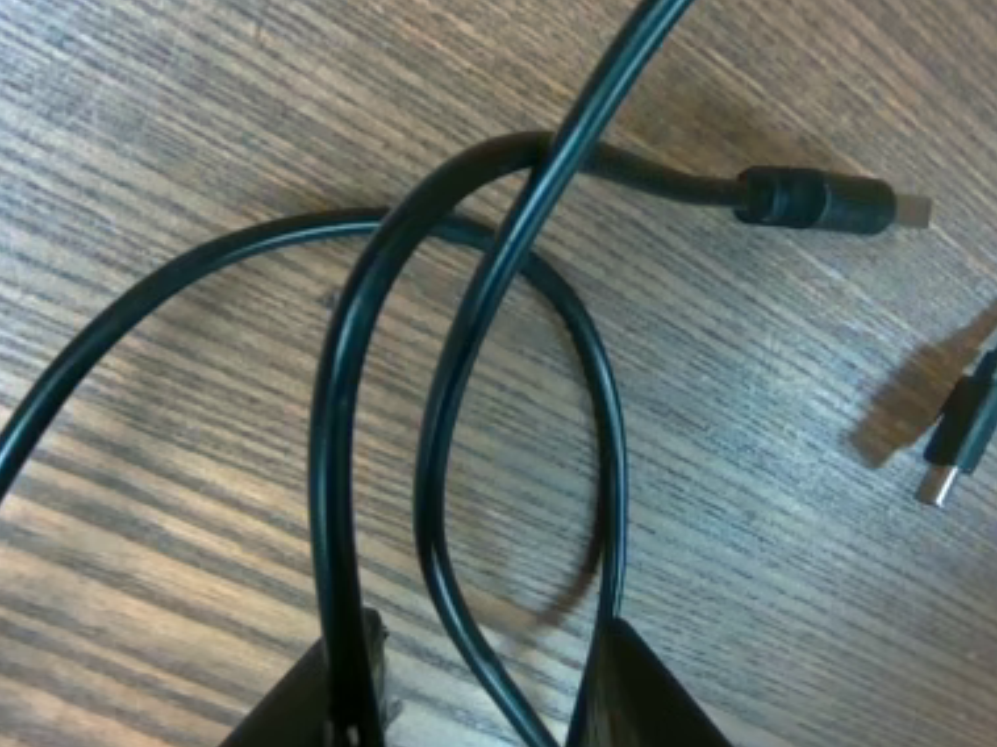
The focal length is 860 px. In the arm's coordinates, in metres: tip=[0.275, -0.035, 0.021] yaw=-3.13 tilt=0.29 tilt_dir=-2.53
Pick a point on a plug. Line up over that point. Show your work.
Plug: pixel (806, 198)
Where the gripper would land: (441, 537)
Error right in the image ≈ 0.053 m
Error up in the image ≈ 0.047 m
Image right, in the arm's axes = (cos(yaw), sin(yaw)) = (cos(-3.13), sin(-3.13)) = (-1.000, -0.012)
Image up, in the arm's axes = (-sin(yaw), cos(yaw)) = (0.012, -1.000)
Move = error right * image right + error up * image up = 0.053 * (-1.000, -0.012) + 0.047 * (0.012, -1.000) = (-0.052, -0.048) m
Goal = tip + move = (0.275, -0.035) + (-0.052, -0.048) = (0.223, -0.083) m
Length of the move = sqrt((-0.052)^2 + (-0.048)^2) = 0.071 m
Lined up to begin with (within 0.02 m)? 0.071 >= 0.02, so no
